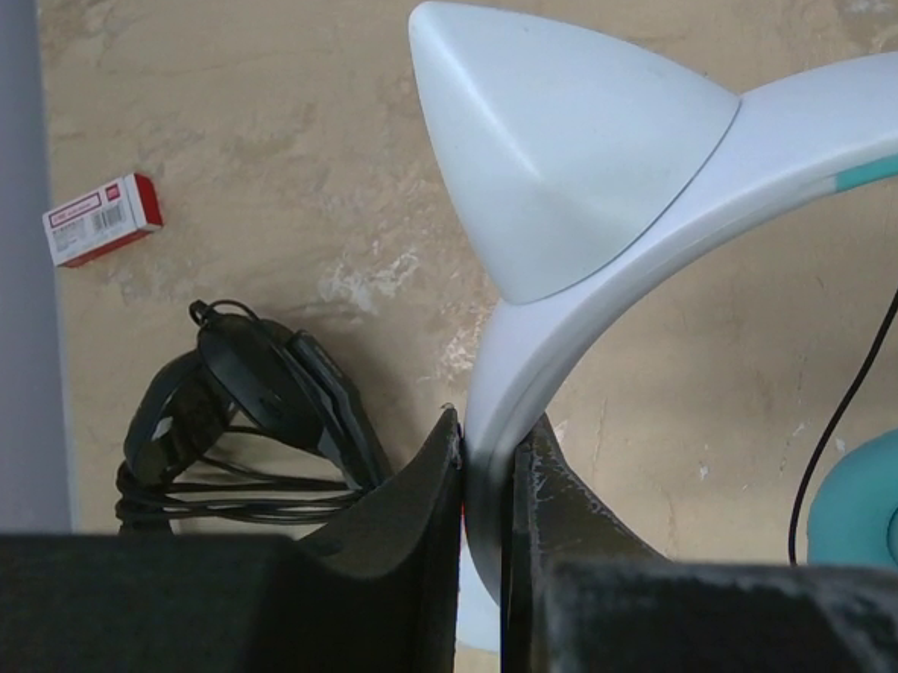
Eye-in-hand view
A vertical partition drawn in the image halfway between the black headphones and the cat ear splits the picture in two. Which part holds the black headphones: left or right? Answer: left
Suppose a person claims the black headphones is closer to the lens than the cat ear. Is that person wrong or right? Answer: wrong
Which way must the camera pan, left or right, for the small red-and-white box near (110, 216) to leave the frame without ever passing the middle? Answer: right
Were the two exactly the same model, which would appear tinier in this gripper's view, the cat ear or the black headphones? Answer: the black headphones
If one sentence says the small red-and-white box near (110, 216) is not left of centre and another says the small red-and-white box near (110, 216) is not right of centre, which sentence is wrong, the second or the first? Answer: the first
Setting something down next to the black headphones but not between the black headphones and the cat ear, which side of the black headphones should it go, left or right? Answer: left
